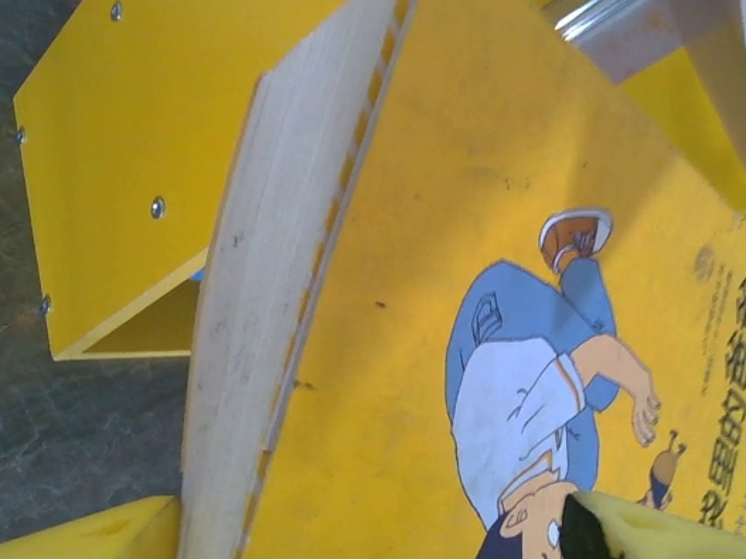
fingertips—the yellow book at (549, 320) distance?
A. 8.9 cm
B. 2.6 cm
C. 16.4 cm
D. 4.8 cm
D.
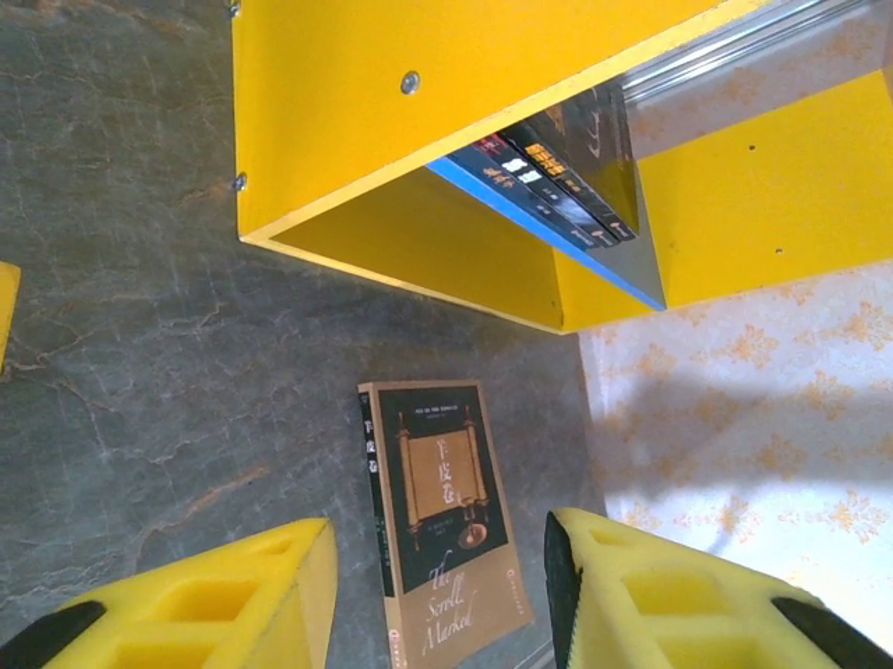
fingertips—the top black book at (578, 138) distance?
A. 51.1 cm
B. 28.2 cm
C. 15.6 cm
B.
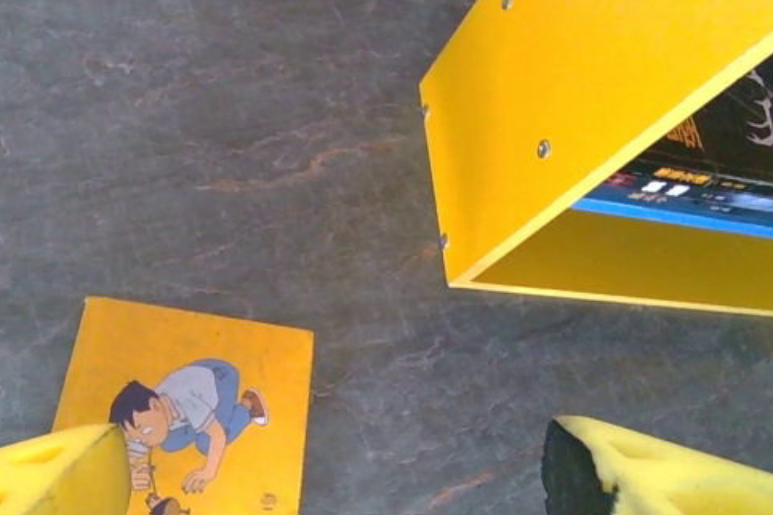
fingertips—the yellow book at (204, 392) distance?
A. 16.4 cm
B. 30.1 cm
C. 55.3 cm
B.
